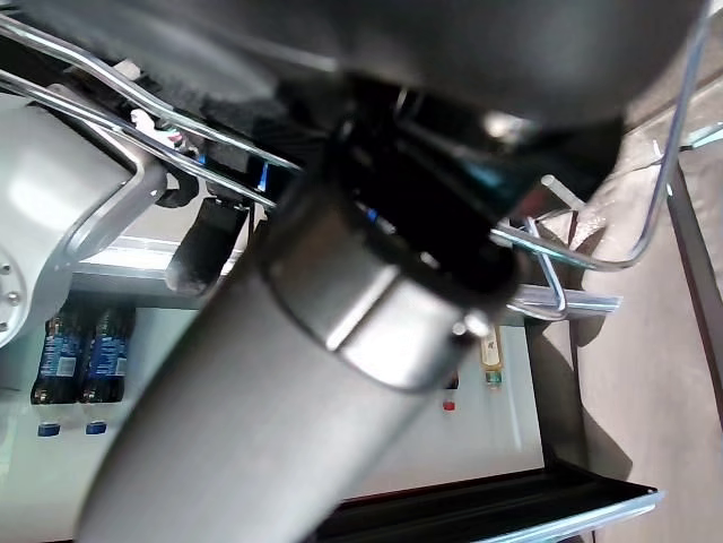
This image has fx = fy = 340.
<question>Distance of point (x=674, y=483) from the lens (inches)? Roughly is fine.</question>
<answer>Estimated at 31 inches.</answer>
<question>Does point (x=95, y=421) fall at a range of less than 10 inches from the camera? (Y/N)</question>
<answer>N</answer>
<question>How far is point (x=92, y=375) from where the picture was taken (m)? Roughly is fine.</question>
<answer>Estimated at 0.57 metres.</answer>
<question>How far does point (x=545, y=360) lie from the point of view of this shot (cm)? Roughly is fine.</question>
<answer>About 109 centimetres.</answer>
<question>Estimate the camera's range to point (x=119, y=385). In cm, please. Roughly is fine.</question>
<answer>Around 59 centimetres.</answer>
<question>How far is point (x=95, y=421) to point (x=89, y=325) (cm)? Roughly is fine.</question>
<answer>Approximately 17 centimetres.</answer>
